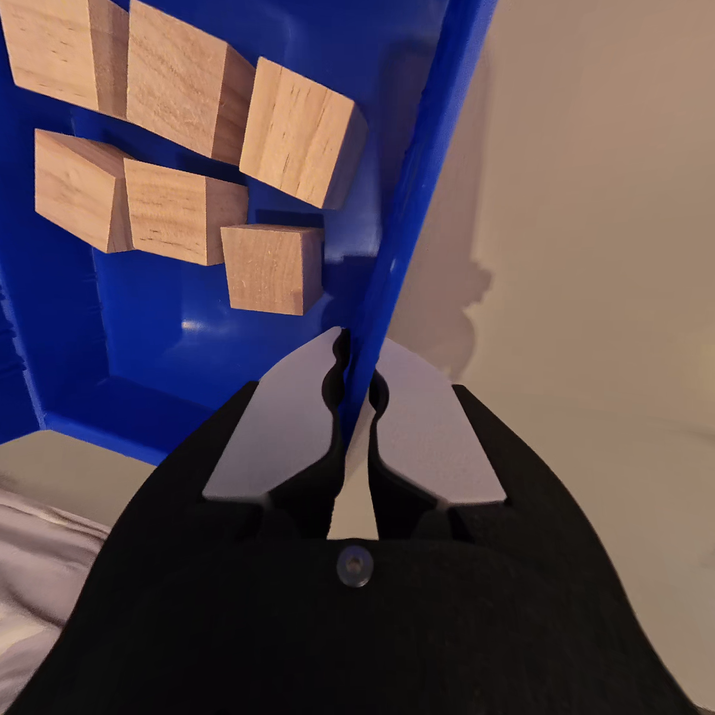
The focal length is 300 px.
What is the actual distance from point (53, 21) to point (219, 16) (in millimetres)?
64

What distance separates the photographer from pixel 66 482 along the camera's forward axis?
32.8cm

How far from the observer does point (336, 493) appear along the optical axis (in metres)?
0.07

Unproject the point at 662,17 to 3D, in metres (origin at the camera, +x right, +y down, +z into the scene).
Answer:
(0.117, -0.130, 0.115)

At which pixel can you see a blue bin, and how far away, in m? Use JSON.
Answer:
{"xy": [162, 348], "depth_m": 0.217}

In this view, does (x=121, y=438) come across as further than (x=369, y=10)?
Yes

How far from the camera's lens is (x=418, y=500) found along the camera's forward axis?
2.57 inches

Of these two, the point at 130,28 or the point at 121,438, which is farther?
the point at 121,438

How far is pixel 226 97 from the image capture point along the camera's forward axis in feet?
0.39

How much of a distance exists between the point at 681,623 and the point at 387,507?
0.38 metres

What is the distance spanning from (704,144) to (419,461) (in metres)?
0.18

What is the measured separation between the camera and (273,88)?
111 mm

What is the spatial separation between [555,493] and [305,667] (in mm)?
56

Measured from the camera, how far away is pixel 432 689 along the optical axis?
0.04 m

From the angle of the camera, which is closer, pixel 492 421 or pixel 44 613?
pixel 492 421

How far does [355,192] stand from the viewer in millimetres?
155

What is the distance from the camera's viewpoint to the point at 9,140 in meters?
0.14

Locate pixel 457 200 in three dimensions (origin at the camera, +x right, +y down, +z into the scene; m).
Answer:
(0.051, -0.079, 0.152)
